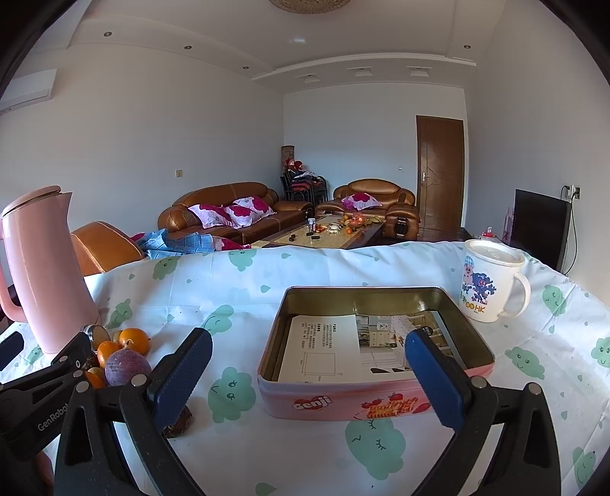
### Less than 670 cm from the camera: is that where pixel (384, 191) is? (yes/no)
yes

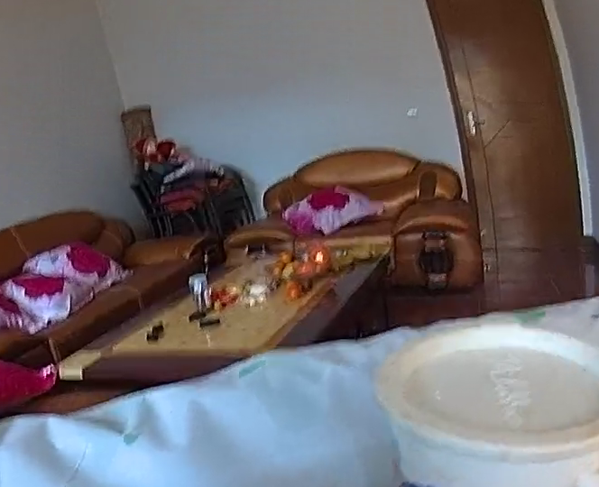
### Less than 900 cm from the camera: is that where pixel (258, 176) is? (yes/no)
yes

